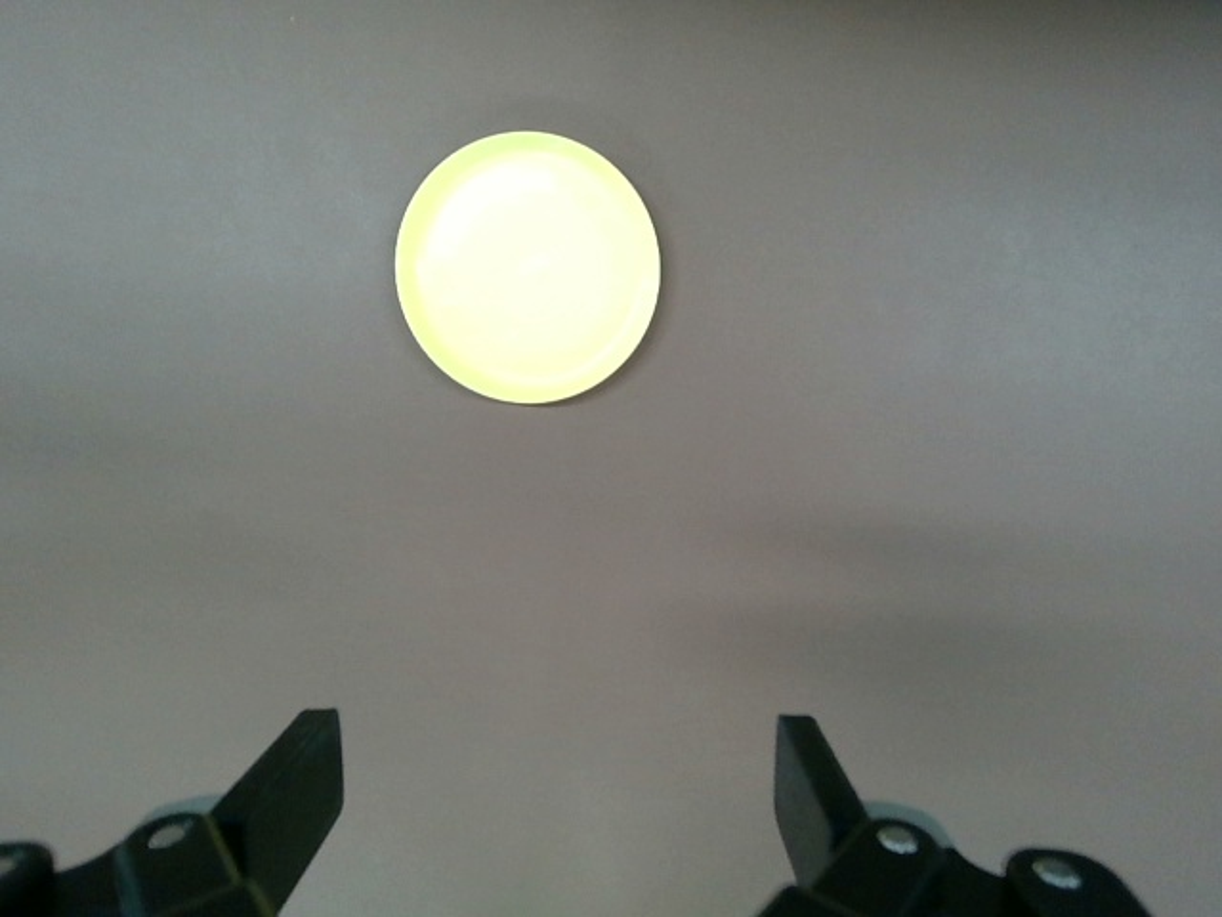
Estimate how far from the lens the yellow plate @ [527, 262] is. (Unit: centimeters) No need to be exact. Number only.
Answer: 53
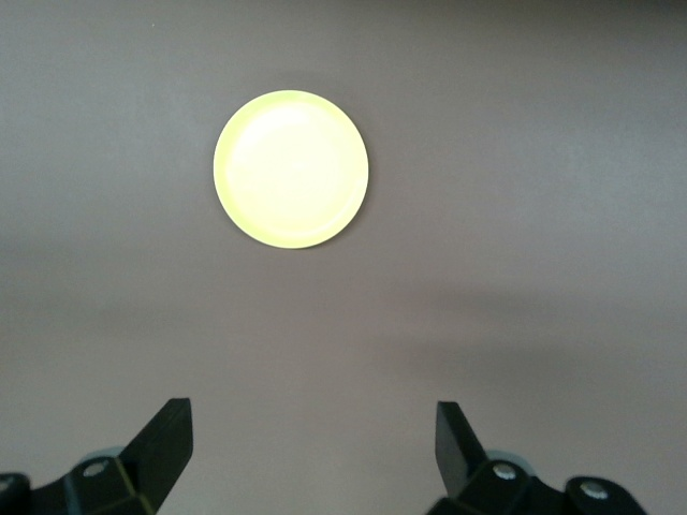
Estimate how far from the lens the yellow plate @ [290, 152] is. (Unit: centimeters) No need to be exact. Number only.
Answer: 51
